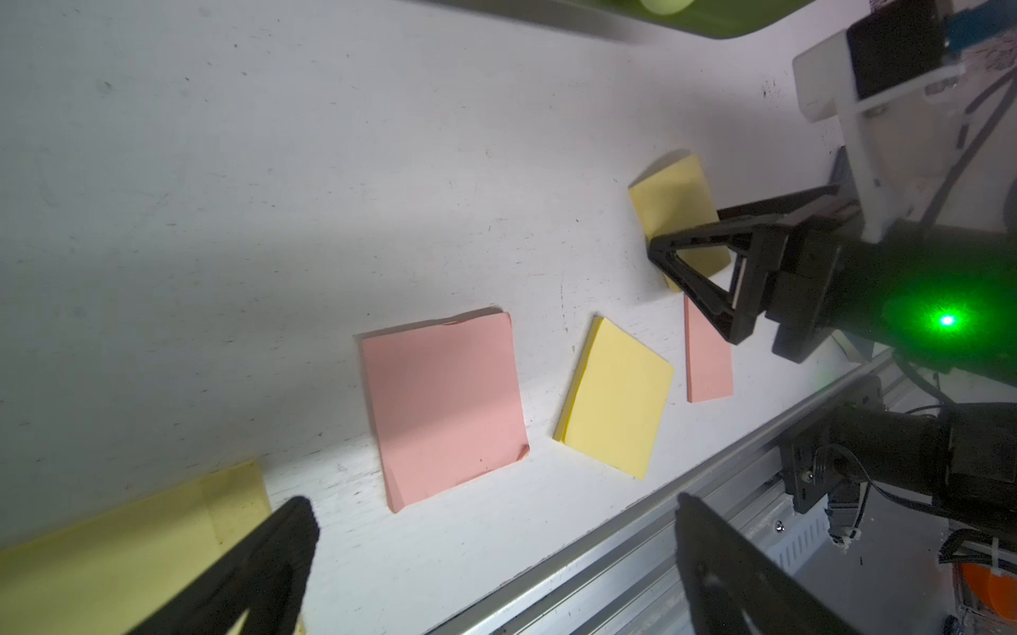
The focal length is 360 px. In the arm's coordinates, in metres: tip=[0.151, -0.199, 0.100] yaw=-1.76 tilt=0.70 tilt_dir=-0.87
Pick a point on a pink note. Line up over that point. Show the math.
Pink note: at (443, 382)
Going straight down, the gripper lands at: (419, 434)
Offset right in the picture ≈ 0.012 m
Offset up in the picture ≈ 0.023 m
Picture right, in the arm's axes = (cos(yaw), sin(yaw)) = (cos(-1.76), sin(-1.76)) = (-0.188, -0.982)
Picture up, in the arm's axes = (-sin(yaw), cos(yaw)) = (0.982, -0.188)
Move = offset right × picture right + offset up × picture up = 0.012 × (-0.188, -0.982) + 0.023 × (0.982, -0.188) = (0.020, -0.016) m
Target = tip + move = (0.151, -0.199) + (0.020, -0.016) = (0.171, -0.215) m
Length of the move = √(0.020² + (-0.016)²) = 0.026 m
Lined up before the move (within 0.02 m)? 0.026 ≥ 0.02, so no
